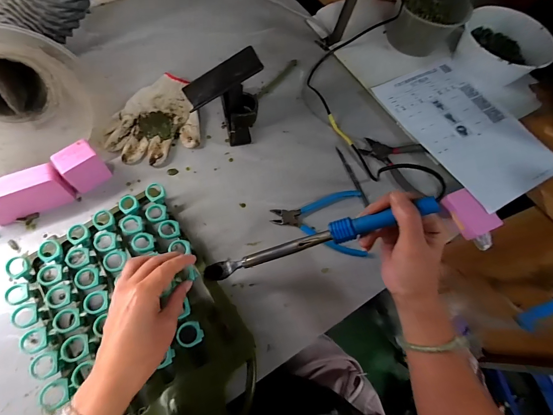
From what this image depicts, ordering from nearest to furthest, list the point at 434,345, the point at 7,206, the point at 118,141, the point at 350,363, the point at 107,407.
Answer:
the point at 107,407 → the point at 434,345 → the point at 7,206 → the point at 118,141 → the point at 350,363

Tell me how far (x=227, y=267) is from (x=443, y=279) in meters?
0.62

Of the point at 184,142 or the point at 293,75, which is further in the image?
the point at 293,75

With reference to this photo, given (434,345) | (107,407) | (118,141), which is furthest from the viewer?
(118,141)

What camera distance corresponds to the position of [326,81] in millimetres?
622

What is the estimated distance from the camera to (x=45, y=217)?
0.45 meters

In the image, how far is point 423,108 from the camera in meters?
0.61

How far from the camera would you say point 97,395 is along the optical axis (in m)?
0.26

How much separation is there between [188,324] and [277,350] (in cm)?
12.7

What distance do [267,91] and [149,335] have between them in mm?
476

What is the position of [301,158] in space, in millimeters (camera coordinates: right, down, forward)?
(43, -89, 547)

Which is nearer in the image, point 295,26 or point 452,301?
point 295,26

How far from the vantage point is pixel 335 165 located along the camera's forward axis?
21.52 inches

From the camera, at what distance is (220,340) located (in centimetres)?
38.5

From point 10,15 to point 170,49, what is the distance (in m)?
0.26

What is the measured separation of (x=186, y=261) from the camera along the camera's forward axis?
0.36m

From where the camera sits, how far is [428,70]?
0.66 metres

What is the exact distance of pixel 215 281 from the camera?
0.41 meters

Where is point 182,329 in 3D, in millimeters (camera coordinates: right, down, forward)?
(-111, 140, 360)

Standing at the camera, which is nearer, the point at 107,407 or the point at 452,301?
the point at 107,407

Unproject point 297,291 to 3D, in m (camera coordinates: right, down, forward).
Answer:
(0.028, 0.117, 0.451)

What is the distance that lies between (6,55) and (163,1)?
1.260ft

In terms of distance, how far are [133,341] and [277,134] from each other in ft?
1.32
